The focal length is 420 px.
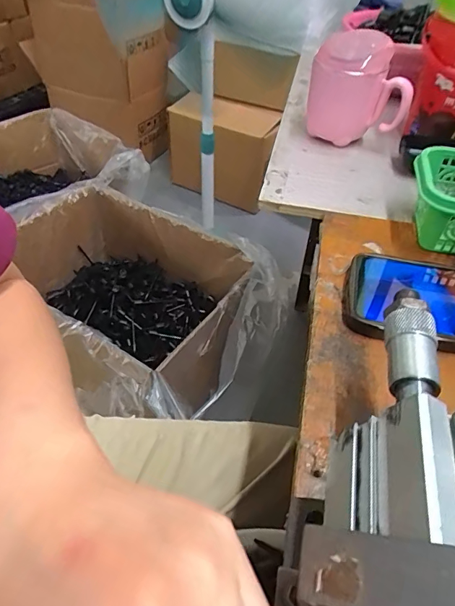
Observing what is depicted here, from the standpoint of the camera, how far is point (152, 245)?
0.905 metres

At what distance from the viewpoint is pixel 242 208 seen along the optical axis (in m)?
1.628

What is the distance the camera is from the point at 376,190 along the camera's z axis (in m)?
0.418

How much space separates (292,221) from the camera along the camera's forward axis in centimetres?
155.4

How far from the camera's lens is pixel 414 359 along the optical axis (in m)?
0.189

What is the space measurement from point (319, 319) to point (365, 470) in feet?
0.509

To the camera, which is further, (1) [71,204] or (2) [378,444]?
(1) [71,204]

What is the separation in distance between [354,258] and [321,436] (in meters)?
0.157

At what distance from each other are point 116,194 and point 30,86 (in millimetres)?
1643

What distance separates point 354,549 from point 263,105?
5.373 feet

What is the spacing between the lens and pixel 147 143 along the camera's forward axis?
1.754 m

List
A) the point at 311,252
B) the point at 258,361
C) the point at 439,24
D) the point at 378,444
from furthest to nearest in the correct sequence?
the point at 311,252
the point at 258,361
the point at 439,24
the point at 378,444

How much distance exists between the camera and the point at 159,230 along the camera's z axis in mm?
860

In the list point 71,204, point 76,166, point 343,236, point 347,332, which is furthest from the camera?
point 76,166

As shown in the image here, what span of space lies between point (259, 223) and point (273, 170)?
1202 mm

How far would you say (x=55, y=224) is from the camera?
2.911 feet

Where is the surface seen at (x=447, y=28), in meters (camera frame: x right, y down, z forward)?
(0.220, -0.275, 0.424)

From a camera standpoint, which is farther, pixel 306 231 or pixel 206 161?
pixel 306 231

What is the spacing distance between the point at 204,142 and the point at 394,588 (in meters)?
1.170

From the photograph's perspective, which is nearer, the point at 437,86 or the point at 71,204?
the point at 437,86

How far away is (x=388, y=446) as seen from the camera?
0.500ft

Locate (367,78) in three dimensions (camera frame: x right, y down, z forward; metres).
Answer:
(0.143, -0.230, 0.434)

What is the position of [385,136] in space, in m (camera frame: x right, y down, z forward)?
(0.179, -0.189, 0.481)
